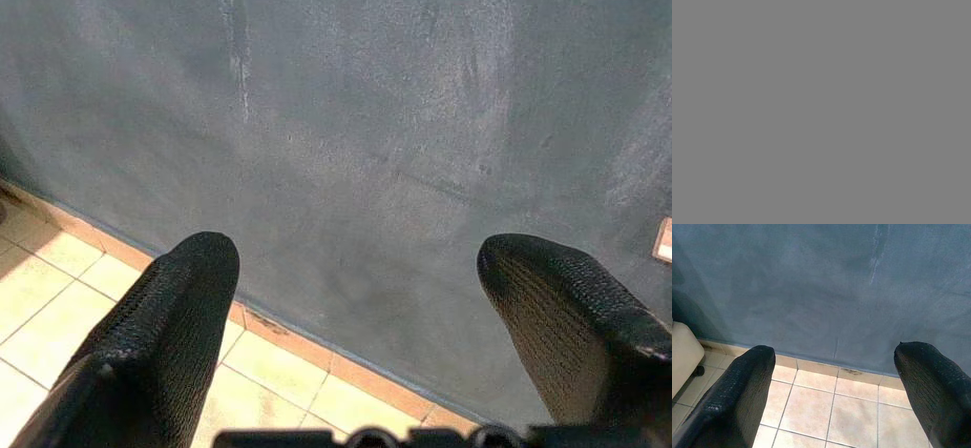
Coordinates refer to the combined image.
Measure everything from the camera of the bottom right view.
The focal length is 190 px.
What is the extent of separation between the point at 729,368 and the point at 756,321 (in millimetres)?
667

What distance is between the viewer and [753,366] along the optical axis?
74mm

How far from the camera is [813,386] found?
2.752ft

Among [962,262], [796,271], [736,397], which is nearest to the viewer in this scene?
[736,397]

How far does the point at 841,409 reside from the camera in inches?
31.02

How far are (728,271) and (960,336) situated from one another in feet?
2.311

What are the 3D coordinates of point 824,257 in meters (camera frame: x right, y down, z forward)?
(0.004, -0.187, 0.456)

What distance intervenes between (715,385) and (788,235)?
0.448m

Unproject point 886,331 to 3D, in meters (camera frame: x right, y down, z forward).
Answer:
(0.200, -0.013, 0.597)

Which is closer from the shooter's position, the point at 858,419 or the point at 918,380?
the point at 918,380

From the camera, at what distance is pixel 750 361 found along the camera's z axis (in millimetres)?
76

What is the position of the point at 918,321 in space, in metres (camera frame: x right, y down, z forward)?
(0.271, -0.041, 0.541)

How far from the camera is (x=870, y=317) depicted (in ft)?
1.860

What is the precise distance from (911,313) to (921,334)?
0.095m

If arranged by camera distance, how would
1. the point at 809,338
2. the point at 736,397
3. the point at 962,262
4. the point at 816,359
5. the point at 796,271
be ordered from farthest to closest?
the point at 816,359 → the point at 809,338 → the point at 796,271 → the point at 962,262 → the point at 736,397

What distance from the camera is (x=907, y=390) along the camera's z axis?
0.287 feet

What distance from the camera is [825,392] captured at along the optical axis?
0.825 meters

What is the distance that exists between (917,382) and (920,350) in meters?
0.014

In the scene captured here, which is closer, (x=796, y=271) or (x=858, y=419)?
(x=796, y=271)

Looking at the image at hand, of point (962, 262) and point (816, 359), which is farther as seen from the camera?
point (816, 359)

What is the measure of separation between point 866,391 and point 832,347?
0.899 ft

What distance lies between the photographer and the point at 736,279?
570 millimetres

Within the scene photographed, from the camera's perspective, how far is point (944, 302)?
1.570ft
